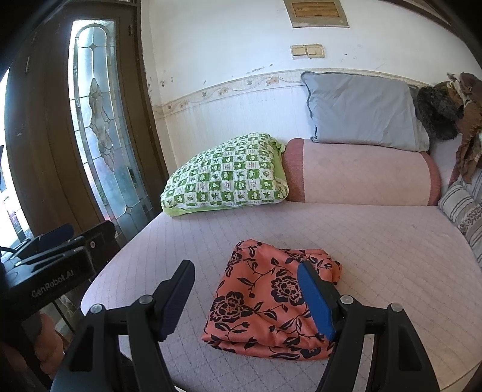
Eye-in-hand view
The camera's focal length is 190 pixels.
Input: Checking: how far is the cushion seen at (354, 109) from my camera right now?
Output: 64.3 centimetres.
Input: Give an estimate of the overall length of the green checked pillow seen at (241, 172).
Output: 51.1 centimetres.
Input: Can you tell me which is farther away, the green checked pillow seen at (241, 172) or the garment seen at (260, 314)?
Output: The green checked pillow.
